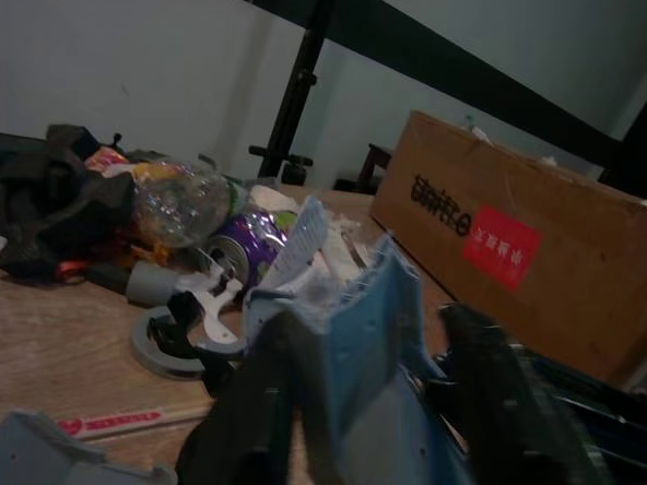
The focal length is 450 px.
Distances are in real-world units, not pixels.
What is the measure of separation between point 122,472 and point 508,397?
188 millimetres

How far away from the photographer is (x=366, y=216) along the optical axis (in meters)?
0.719

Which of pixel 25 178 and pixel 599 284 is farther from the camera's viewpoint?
pixel 599 284

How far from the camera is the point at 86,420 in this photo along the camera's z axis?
211 millimetres

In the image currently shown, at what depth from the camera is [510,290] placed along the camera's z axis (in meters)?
0.462

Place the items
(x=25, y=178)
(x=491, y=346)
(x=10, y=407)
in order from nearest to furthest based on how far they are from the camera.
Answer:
(x=491, y=346) → (x=10, y=407) → (x=25, y=178)

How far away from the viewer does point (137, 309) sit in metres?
0.304

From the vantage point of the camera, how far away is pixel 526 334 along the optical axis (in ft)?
1.438

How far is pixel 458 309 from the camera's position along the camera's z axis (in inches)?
4.16

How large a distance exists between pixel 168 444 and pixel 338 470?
163 millimetres

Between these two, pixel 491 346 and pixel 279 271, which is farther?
pixel 279 271

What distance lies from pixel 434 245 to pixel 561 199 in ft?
0.581

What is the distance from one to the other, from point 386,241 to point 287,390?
0.172ft

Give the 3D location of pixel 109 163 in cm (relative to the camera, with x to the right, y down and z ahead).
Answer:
(-18.0, -6.7, 36.9)

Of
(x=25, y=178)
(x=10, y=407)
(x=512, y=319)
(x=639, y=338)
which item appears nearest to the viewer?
(x=10, y=407)

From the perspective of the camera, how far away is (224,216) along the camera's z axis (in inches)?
13.82

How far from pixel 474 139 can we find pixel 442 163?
60 mm

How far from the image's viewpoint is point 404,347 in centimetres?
11.6

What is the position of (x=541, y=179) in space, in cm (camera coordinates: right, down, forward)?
(22.7, -6.5, 45.3)

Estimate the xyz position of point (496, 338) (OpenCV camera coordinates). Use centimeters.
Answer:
(3.5, 2.0, 8.9)

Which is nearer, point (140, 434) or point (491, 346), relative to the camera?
point (491, 346)

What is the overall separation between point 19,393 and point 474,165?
49.8 cm

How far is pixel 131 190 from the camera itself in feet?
1.005
